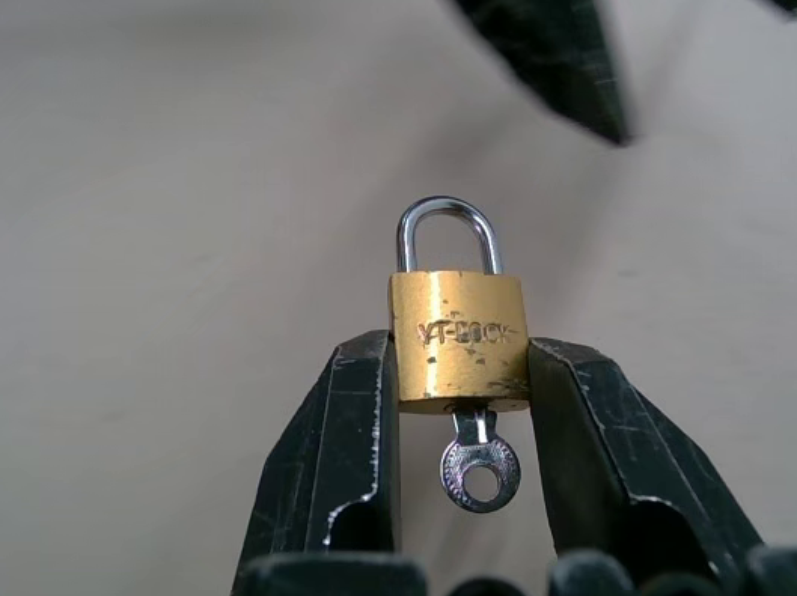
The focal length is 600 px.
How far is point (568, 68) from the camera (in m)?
0.12
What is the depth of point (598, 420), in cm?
7.0
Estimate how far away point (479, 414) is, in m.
0.10
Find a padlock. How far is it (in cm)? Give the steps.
Location: (460, 333)
Edge pixels: (390, 309), (521, 300)
Span in pixels = √((521 - 390)² + (309 - 300)²) = 131 px
Physical span ≈ 2.3 cm
Distance from the camera = focal length × physical span / span in pixels = 600 × 2.3 / 131 = 10.5 cm
